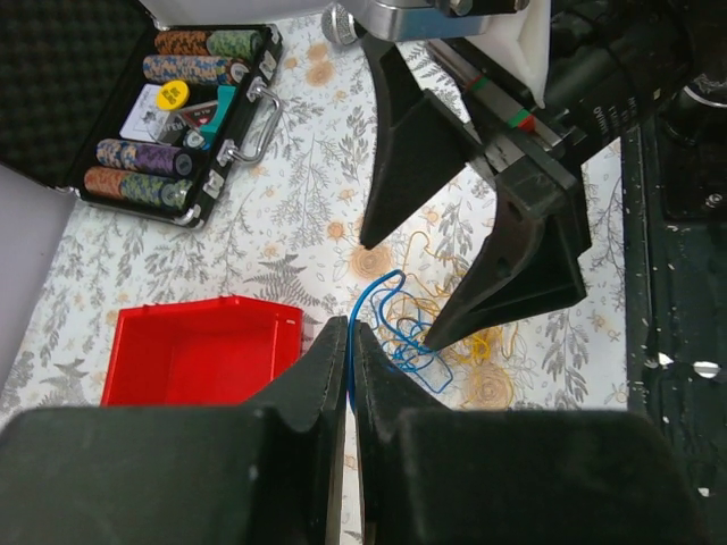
camera-to-spot at 125,115 distance (cm) = 63.0
est. distance the spot at 658,527 to the spot at 518,309 (cm) = 19.8
camera depth of the spot at 525,203 (cm) = 13.8
distance camera to the spot at 339,268 (cm) = 47.6
